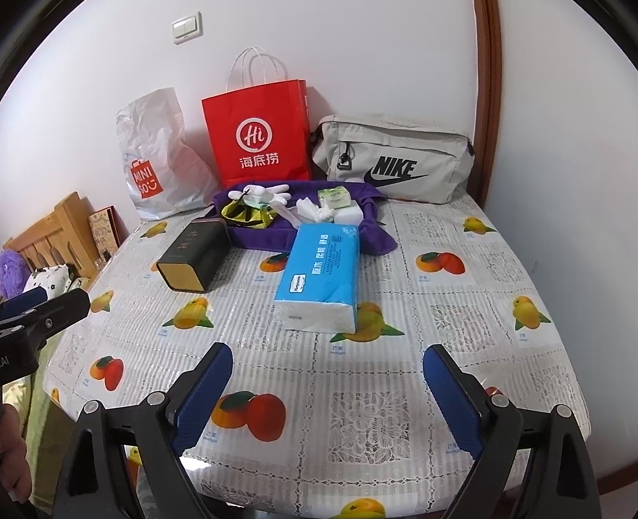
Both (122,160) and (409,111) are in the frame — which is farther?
(409,111)

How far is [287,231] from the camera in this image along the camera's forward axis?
41.1cm

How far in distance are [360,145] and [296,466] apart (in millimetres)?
554

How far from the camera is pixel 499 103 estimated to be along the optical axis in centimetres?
47.3

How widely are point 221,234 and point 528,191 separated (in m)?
0.685

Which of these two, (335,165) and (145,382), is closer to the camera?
(145,382)

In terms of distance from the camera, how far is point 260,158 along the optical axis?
0.565 metres

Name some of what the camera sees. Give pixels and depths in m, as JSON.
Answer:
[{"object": "white glove", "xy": [264, 192], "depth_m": 0.510}, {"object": "dark tin box", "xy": [193, 254], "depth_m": 0.346}, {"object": "blue tissue pack", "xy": [318, 275], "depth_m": 0.292}, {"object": "small green tissue packet", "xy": [332, 196], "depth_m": 0.440}, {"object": "white block", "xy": [349, 213], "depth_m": 0.426}, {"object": "purple cloth", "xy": [376, 238], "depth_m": 0.398}]

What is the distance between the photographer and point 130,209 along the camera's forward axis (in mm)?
758

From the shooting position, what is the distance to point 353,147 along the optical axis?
20.27 inches

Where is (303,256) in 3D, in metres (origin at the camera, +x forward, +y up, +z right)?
(0.323, 0.004, -0.019)

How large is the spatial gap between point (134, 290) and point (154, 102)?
402 mm

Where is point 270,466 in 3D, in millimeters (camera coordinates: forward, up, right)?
(178, -191, -47)

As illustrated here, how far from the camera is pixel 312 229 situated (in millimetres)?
371

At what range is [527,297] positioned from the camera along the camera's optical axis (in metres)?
0.298

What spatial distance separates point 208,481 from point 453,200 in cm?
68.5

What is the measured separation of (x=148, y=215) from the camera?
587mm

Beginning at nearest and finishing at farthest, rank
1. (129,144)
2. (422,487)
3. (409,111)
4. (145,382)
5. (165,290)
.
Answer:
(422,487)
(145,382)
(165,290)
(129,144)
(409,111)
